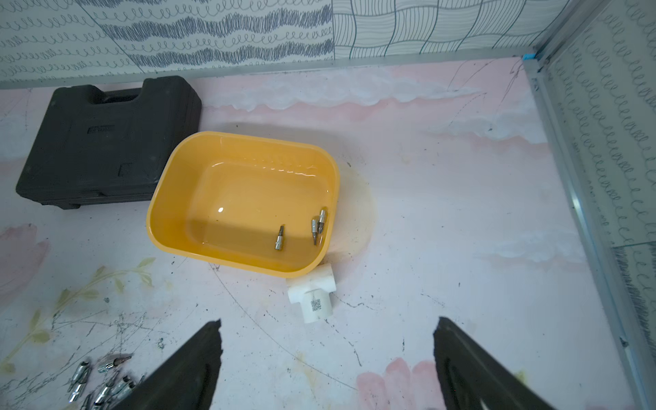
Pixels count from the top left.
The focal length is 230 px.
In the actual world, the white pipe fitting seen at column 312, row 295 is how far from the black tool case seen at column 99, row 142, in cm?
37.9 centimetres
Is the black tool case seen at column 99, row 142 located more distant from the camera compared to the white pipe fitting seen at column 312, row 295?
yep
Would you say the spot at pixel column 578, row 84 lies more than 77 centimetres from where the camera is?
nope
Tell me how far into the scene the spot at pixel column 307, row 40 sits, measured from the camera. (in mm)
426 millimetres
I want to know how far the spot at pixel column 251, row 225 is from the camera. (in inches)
13.7 inches
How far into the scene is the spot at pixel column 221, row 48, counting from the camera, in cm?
43.9 centimetres
